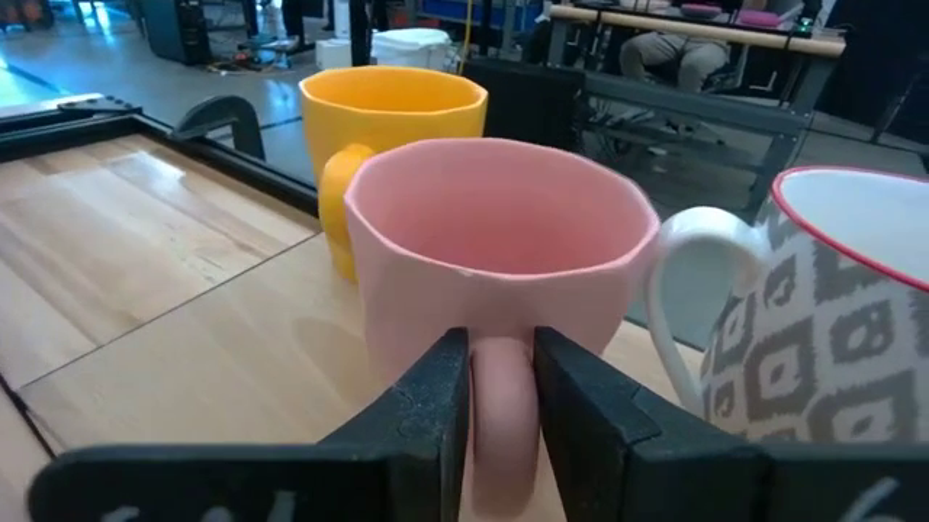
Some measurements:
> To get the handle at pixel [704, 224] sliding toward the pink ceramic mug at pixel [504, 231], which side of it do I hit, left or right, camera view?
right
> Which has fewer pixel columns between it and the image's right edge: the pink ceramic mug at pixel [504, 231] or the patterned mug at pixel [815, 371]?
the patterned mug
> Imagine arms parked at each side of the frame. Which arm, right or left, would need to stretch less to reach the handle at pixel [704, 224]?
right
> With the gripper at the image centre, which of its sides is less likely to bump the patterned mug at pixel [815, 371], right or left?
left
